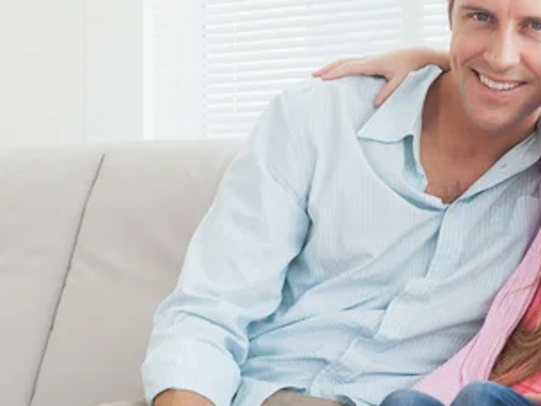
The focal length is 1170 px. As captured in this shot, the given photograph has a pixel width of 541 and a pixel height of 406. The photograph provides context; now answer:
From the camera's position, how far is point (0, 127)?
347cm

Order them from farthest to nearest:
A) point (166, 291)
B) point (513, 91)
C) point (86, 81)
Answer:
point (86, 81)
point (166, 291)
point (513, 91)

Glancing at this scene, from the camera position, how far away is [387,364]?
160 cm

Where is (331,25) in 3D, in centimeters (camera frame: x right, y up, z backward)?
(17, 49, -327)

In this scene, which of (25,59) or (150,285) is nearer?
(150,285)

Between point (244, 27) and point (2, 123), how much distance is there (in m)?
0.76

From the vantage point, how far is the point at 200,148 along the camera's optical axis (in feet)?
7.03

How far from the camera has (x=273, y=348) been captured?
166 cm

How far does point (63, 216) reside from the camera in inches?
87.0

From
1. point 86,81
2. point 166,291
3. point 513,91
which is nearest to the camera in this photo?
point 513,91

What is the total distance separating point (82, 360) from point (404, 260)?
0.67m

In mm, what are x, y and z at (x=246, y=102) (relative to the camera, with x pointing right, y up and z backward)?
(-68, 288, -3371)

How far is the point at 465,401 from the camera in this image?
125cm

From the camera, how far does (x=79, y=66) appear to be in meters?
3.42

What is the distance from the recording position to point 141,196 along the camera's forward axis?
2.12 m

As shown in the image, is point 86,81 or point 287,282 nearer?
point 287,282

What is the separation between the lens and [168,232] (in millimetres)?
2061

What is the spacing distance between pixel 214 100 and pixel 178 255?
4.66 feet

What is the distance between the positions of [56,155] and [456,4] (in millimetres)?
965

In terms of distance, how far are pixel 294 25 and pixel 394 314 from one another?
1820 mm

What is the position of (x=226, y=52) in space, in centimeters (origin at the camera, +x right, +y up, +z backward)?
(-13, 44, -340)

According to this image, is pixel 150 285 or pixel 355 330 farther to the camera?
pixel 150 285

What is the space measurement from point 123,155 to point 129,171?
59 millimetres
